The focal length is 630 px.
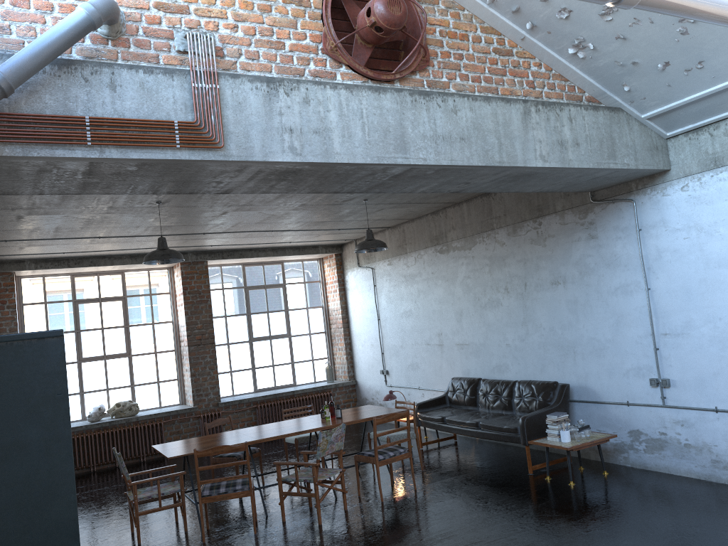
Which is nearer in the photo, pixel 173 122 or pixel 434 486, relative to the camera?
pixel 173 122

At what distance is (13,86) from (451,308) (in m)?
8.02

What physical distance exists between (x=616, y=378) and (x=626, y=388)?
180 mm

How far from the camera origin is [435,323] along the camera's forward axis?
11.2 meters

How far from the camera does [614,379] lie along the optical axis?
786cm

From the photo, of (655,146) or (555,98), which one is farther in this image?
(655,146)

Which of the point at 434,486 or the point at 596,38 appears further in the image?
the point at 434,486

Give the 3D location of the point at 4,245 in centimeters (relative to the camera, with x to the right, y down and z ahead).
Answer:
(-549, -42, 964)

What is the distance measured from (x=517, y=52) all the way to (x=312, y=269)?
30.3 feet

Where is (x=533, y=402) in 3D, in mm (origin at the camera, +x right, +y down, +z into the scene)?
(2297, 1748, 8541)

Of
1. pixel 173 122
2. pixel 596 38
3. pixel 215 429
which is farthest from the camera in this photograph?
pixel 215 429

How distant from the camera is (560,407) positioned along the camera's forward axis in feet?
26.9

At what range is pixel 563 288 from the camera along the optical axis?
27.9ft

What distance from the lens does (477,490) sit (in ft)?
24.4

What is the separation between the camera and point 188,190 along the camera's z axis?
17.8ft

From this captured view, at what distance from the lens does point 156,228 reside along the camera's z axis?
9.66 meters

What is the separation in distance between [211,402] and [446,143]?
28.9 ft

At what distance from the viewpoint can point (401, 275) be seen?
39.7ft

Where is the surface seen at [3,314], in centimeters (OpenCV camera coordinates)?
(-634, 73, 1107)

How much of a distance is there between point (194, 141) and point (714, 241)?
536cm

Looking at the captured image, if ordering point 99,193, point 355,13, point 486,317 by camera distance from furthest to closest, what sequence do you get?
point 486,317, point 355,13, point 99,193

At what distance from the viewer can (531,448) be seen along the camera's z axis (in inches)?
364

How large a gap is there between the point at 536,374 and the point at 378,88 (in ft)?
17.6
